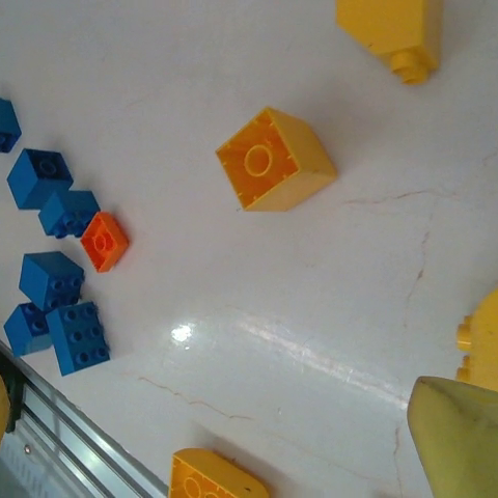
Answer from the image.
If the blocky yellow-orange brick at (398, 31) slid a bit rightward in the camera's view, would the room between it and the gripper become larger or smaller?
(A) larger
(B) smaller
A

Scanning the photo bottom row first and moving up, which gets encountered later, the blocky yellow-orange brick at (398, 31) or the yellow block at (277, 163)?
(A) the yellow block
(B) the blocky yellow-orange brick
B

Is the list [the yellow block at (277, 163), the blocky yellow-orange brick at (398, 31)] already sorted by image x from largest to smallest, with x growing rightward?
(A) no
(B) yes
A

